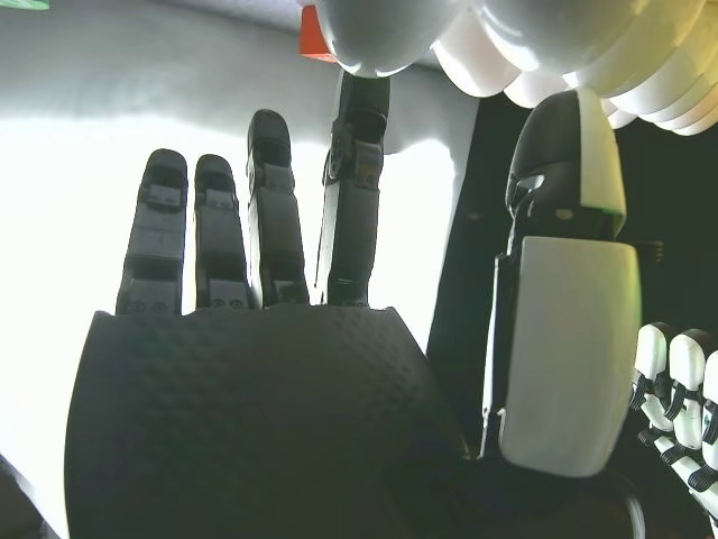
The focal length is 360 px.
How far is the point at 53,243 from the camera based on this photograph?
31.7cm

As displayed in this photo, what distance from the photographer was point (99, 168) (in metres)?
0.324

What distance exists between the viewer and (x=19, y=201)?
0.299m

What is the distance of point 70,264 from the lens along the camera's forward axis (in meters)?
0.327

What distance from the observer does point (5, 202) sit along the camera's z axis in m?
0.293

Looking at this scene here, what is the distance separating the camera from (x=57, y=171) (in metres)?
0.309
